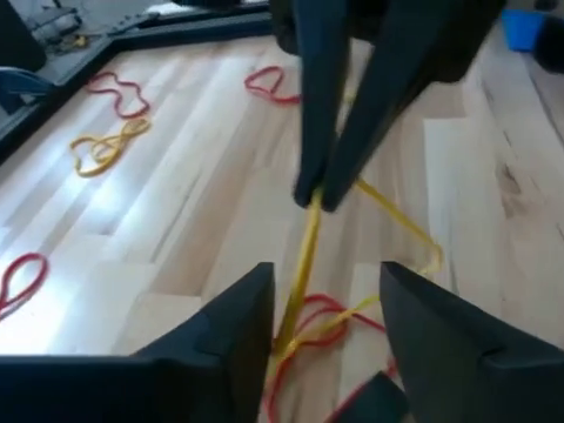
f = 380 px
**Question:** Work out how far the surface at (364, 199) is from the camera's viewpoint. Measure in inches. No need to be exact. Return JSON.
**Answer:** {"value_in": 10}

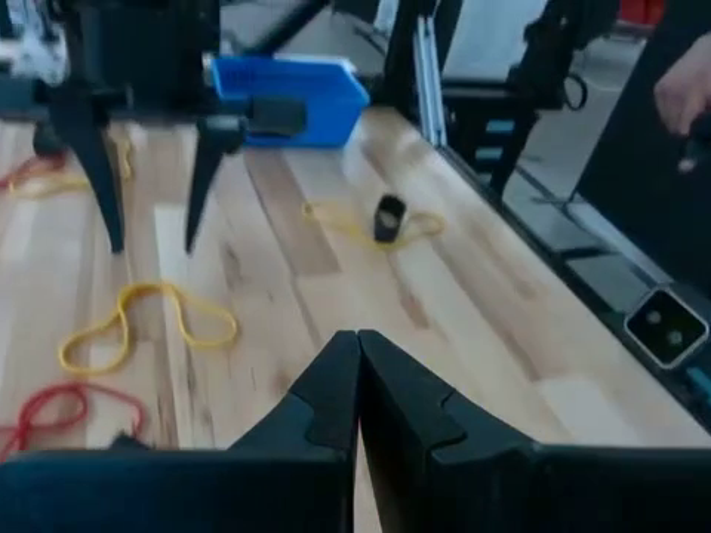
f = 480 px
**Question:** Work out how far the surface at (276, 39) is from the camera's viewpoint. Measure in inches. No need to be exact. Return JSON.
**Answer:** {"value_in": 21}

